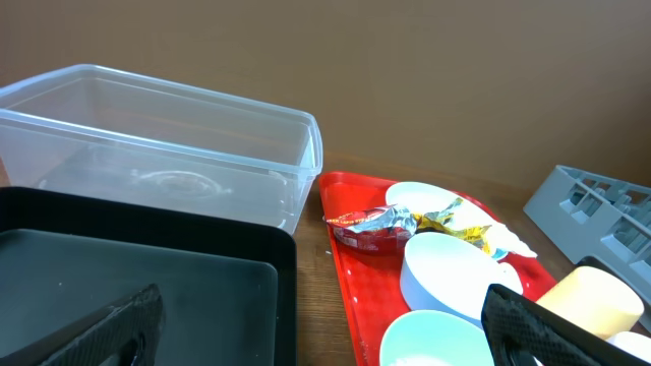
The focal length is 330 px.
Question: If I'm looking through this camera, how far away is the spot at (x=52, y=66)?
a) 9 inches
b) 20 inches
c) 2 inches
d) 4 inches
Answer: b

Question: Is the distance from the camera to the spot at (x=323, y=266) greater than the distance to the spot at (x=476, y=178)?
a) Yes
b) No
Answer: b

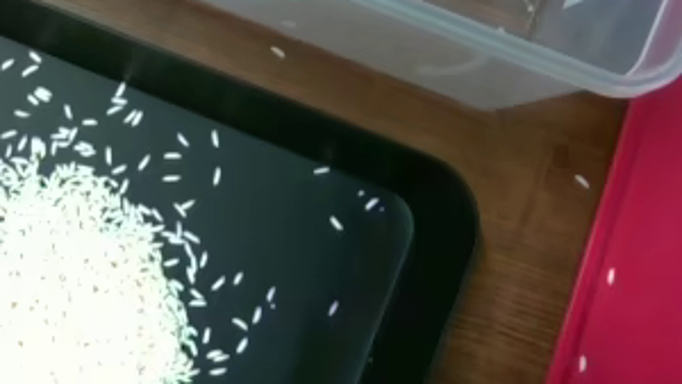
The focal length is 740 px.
Question: If I'm looking through this camera, how far away is the spot at (x=603, y=142)?
a) 13 inches
b) 7 inches
Answer: a

